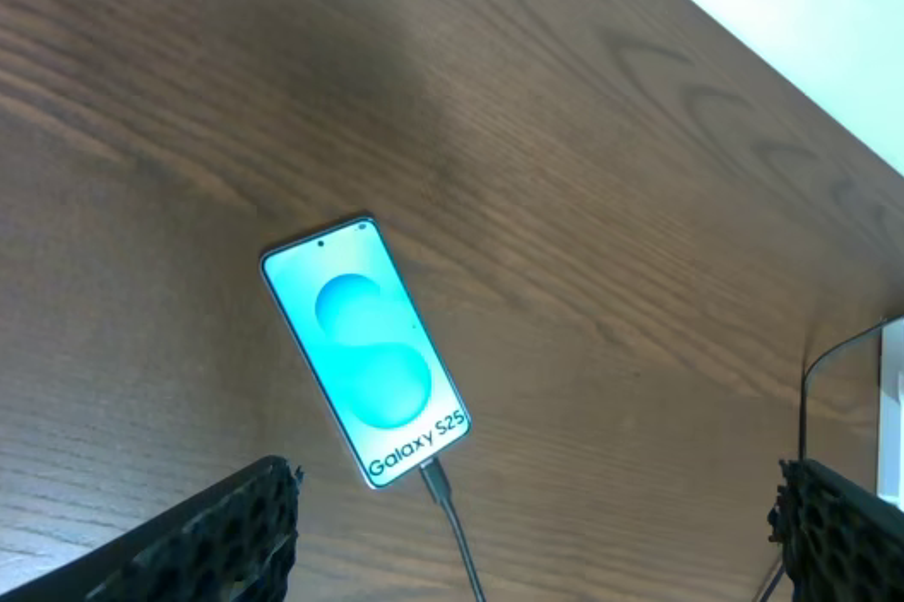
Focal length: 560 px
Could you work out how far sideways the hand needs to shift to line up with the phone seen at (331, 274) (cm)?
left 11.5

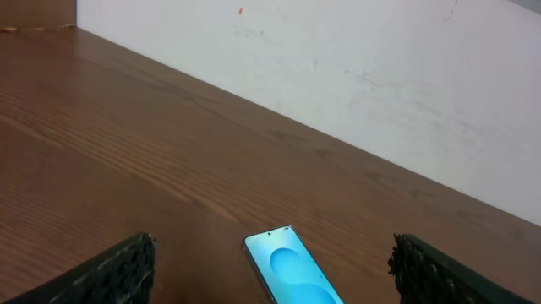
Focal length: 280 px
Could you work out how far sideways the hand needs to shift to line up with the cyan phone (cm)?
right 2.4

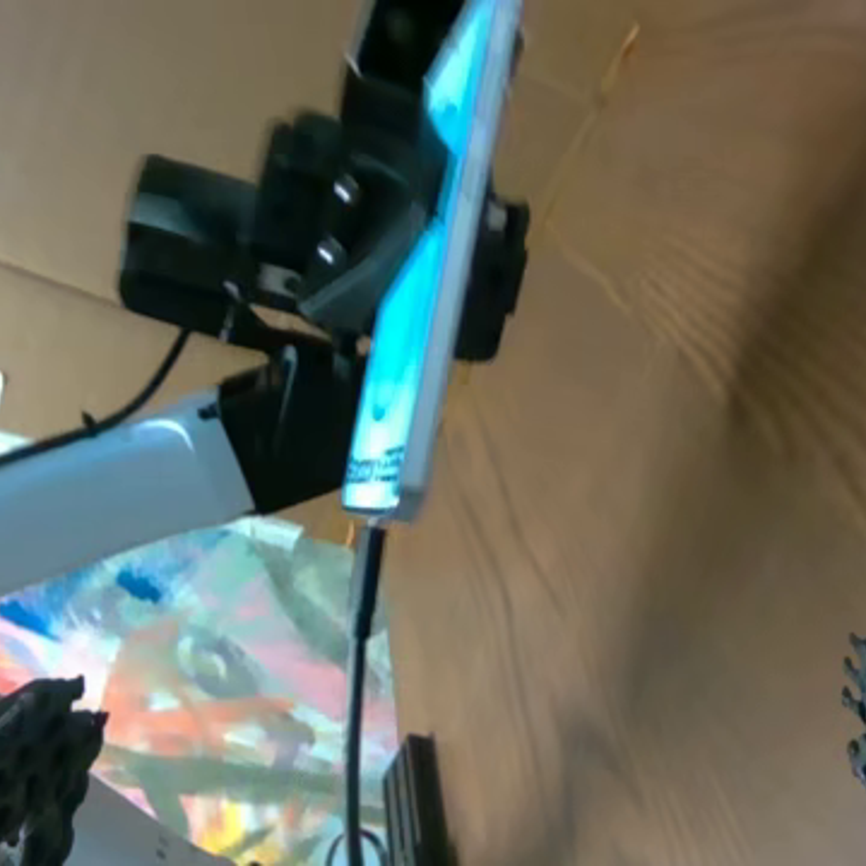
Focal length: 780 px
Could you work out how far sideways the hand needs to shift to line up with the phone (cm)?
left 0.7

